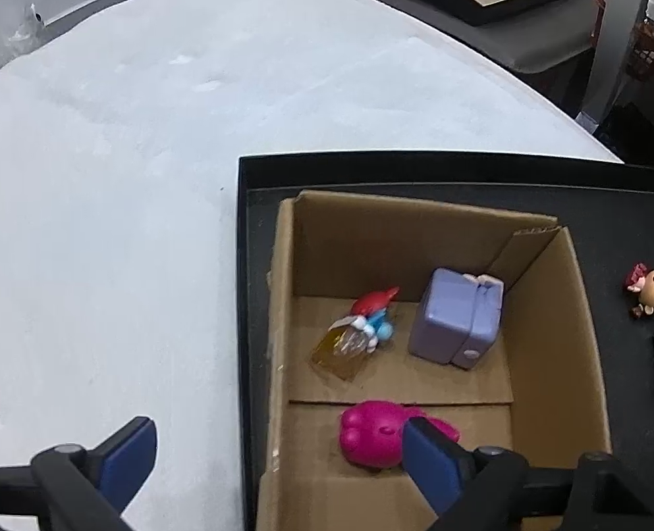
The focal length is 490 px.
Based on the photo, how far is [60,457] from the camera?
8.3 cm

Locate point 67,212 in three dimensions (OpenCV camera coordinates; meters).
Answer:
(-0.207, -0.047, 0.356)

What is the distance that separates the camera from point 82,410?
0.894ft

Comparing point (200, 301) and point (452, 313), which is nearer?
point (452, 313)

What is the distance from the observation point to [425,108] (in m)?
0.438

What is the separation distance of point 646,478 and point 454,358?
182 mm

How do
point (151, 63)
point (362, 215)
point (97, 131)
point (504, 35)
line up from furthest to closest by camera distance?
1. point (504, 35)
2. point (151, 63)
3. point (97, 131)
4. point (362, 215)

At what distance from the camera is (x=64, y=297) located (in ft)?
1.031

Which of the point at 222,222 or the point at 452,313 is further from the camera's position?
the point at 222,222

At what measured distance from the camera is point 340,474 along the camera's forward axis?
0.837 feet

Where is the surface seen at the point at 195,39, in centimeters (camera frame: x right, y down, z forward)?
(-13.8, -25.1, 48.5)

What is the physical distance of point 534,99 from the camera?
45.6cm

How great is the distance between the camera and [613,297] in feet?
1.128

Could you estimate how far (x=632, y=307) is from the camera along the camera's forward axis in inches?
13.42

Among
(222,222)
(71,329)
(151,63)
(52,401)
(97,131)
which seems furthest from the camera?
(151,63)

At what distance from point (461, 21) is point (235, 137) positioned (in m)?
0.372

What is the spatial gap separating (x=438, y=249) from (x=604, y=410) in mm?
125

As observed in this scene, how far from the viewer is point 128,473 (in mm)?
106

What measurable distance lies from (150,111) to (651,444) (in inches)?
19.87

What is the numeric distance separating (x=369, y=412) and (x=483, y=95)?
0.349 m

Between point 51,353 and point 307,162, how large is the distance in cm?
22.6

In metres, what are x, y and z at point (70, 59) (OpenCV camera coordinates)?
(-0.283, -0.243, 0.469)

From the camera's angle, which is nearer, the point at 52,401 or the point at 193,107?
the point at 52,401
